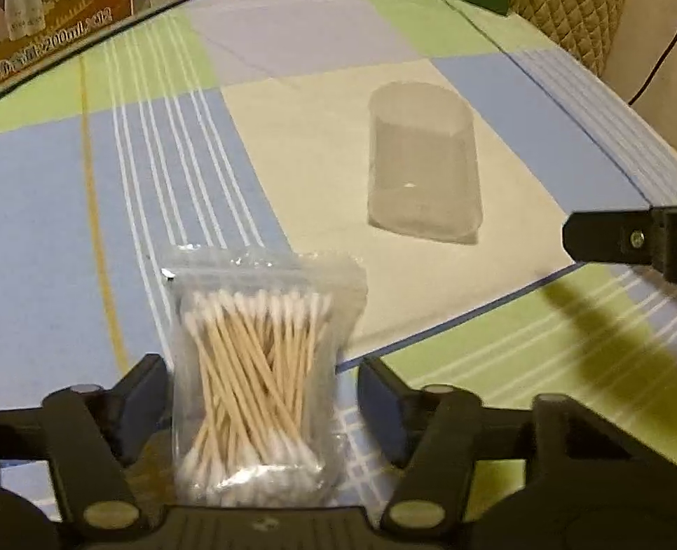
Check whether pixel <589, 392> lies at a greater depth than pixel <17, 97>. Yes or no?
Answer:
No
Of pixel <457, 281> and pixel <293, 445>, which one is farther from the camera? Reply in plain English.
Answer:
Of pixel <293, 445> and pixel <457, 281>, the one with the larger depth is pixel <457, 281>.
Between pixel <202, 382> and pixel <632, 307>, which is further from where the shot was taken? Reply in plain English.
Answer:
Of pixel <632, 307> and pixel <202, 382>, the one with the larger depth is pixel <632, 307>.
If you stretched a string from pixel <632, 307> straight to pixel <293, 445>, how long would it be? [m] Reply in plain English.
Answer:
The 3D distance between pixel <632, 307> and pixel <293, 445> comes to 0.181 meters.
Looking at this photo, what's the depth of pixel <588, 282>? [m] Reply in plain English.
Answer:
The distance between the lens and pixel <588, 282> is 0.230 meters.
